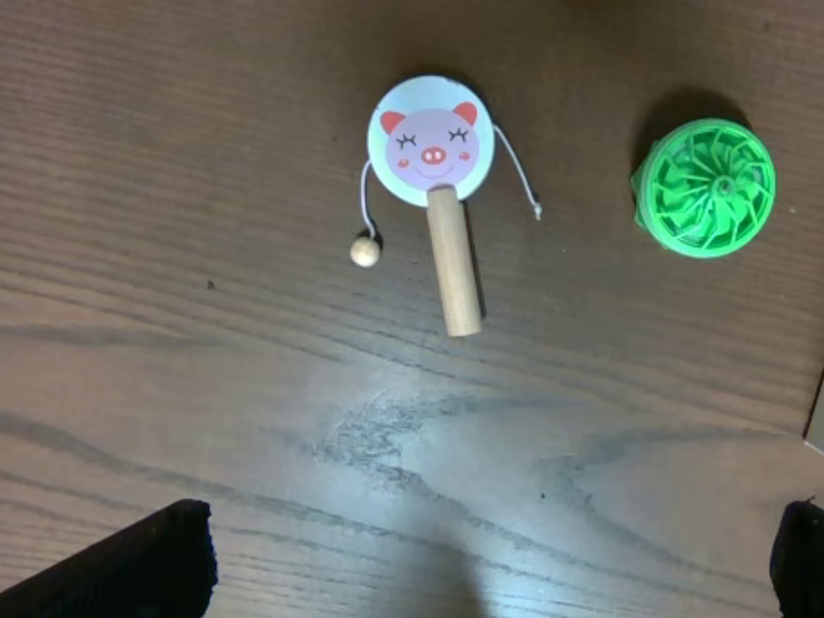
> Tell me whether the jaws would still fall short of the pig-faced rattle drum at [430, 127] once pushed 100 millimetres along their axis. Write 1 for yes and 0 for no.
1
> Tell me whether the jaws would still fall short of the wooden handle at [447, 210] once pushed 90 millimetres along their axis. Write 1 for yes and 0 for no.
1
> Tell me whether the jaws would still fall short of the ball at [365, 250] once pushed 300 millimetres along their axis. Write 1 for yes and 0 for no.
0
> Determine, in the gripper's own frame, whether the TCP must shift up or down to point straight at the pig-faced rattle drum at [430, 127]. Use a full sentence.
In the gripper's own frame, the vertical direction toward the pig-faced rattle drum at [430, 127] is up.
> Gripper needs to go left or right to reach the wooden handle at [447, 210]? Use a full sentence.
For alignment with the wooden handle at [447, 210], the direction of travel is left.
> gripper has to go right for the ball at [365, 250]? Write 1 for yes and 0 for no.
0
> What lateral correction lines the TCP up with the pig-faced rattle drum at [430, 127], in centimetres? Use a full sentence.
The left/right gap between the gripper fingers and the pig-faced rattle drum at [430, 127] measures 2.1 centimetres to the left.
